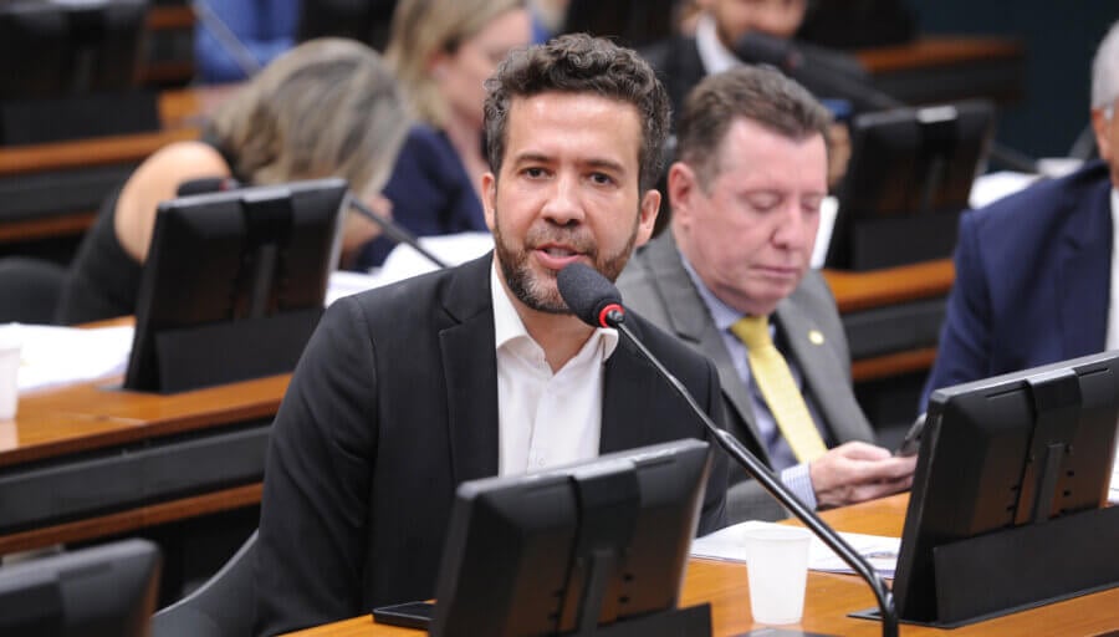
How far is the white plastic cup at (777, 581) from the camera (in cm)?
366.6
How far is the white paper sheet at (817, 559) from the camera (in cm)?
417.2
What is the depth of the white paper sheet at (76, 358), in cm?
596.1
